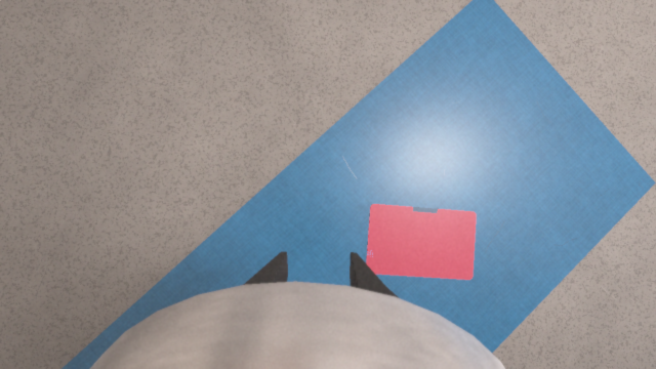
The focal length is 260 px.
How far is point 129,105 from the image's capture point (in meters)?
0.195

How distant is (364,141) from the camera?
0.667ft

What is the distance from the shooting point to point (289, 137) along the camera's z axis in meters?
0.202

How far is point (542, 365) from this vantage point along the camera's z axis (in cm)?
20.8

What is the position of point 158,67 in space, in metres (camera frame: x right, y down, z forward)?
(-0.130, -0.090, 0.198)

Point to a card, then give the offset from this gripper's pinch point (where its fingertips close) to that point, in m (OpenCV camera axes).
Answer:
[421,242], offset (0.077, 0.014, 0.100)

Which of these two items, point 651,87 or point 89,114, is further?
point 651,87

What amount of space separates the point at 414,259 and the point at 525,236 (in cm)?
9.4

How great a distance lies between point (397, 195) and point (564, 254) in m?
0.147

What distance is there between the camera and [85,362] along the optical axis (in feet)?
0.607

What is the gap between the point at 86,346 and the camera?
18.5cm

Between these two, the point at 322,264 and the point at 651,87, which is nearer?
the point at 322,264

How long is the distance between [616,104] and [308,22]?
270mm

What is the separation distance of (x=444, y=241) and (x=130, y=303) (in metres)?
0.242

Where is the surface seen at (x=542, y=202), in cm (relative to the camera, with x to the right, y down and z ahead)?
(17.6, 1.5, 21.1)

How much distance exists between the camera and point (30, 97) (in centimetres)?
19.1

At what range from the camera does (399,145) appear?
0.673ft
